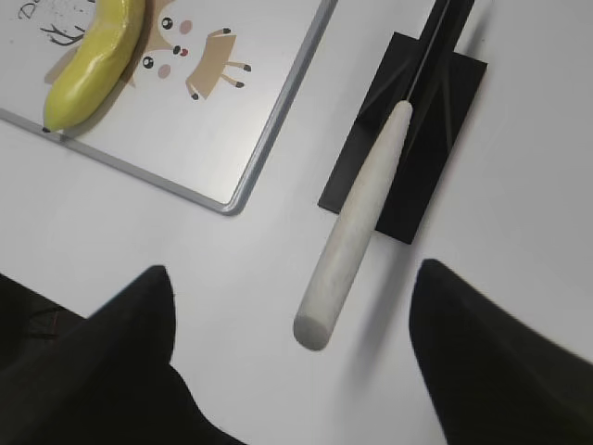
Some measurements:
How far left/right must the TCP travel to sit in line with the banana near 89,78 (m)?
I'd say 0.159 m to the left.
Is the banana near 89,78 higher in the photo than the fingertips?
Yes.
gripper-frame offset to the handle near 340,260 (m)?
Move 0.023 m to the right, 0.038 m down and 0.082 m forward.
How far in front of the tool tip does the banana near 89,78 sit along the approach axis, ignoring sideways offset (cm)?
28.3 cm forward.
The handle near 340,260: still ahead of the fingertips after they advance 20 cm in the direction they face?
no
